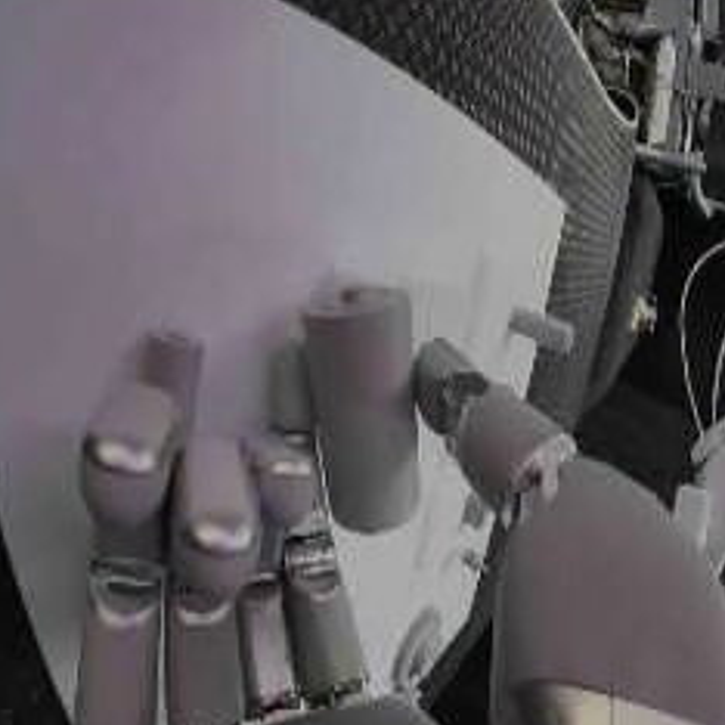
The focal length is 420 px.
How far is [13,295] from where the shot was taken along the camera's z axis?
7.3 cm

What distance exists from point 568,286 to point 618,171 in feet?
0.695

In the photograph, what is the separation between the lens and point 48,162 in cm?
7.3

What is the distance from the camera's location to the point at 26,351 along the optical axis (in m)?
0.077

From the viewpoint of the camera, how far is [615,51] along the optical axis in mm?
1035

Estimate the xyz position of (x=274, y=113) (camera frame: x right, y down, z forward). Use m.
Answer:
(-0.025, -0.058, 0.113)

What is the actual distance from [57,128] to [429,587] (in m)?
0.313

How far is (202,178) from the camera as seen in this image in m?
0.103

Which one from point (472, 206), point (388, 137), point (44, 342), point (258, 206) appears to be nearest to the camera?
point (44, 342)

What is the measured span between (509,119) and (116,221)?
0.214 metres

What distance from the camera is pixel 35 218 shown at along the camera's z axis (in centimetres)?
7.3

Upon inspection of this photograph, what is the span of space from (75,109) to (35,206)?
1.9cm

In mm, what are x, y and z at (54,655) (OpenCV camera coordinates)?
(-92, 64, 88)

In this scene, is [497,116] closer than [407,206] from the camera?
No

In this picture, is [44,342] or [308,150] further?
[308,150]

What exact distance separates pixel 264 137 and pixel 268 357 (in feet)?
0.177

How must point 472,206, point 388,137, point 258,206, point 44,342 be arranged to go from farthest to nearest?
point 472,206 → point 388,137 → point 258,206 → point 44,342

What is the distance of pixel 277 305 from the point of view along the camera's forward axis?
0.428 feet

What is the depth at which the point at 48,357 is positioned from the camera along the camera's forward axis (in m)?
0.081

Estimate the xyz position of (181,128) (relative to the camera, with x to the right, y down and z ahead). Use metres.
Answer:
(-0.044, -0.048, 0.095)

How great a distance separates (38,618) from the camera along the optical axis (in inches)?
3.32

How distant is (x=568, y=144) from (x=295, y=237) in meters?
0.289

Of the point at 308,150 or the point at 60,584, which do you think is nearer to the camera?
the point at 60,584
